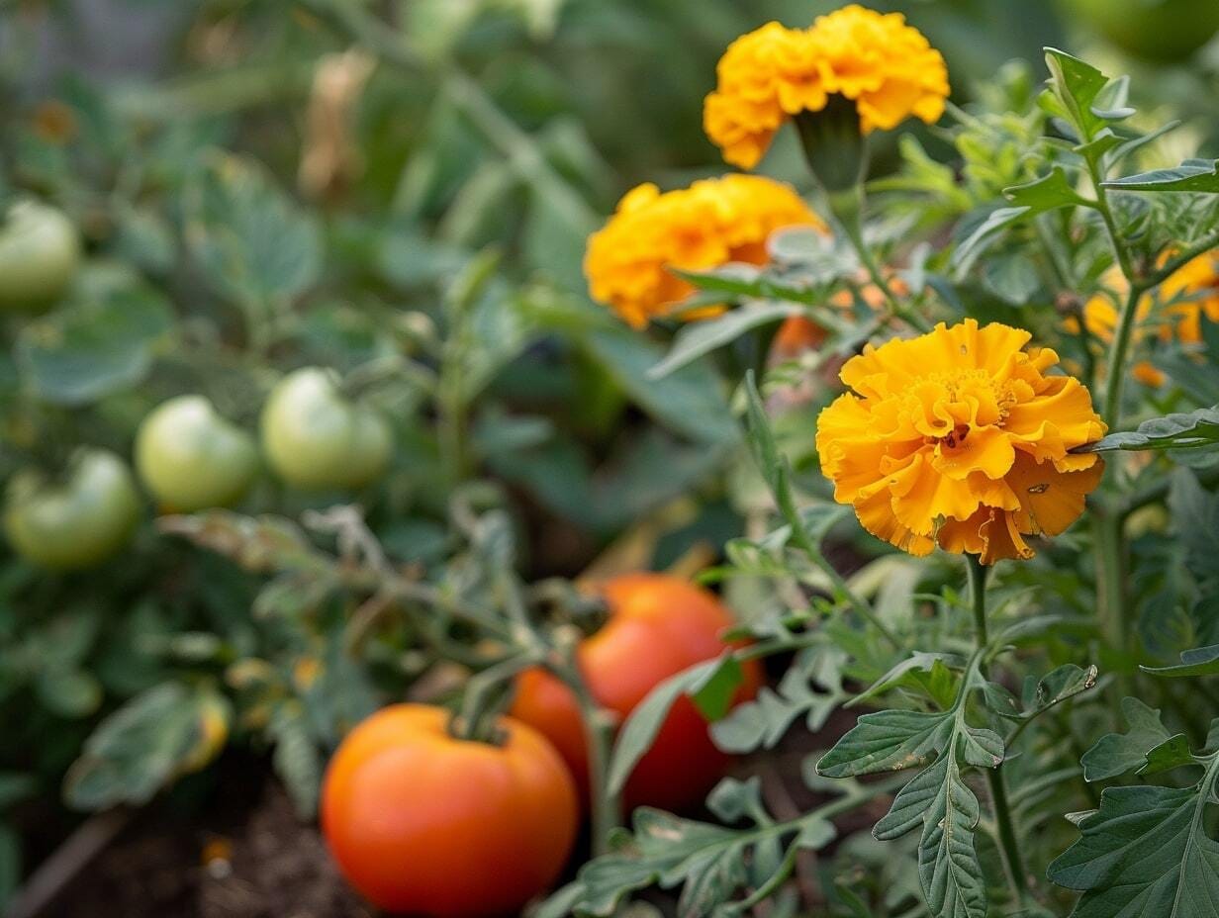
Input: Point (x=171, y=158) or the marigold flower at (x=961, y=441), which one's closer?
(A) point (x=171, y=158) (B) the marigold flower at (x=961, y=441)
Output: B
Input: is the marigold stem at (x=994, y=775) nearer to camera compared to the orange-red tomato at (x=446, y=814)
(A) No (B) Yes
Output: B
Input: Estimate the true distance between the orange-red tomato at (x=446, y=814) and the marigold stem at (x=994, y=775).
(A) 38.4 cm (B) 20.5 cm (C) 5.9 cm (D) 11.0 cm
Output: B
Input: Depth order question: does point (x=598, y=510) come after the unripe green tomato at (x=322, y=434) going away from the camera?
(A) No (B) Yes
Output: B
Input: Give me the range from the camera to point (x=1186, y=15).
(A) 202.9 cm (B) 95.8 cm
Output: B
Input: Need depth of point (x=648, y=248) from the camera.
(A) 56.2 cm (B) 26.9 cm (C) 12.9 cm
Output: A
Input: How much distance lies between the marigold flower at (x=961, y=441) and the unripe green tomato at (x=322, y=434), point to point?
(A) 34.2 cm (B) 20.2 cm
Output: A
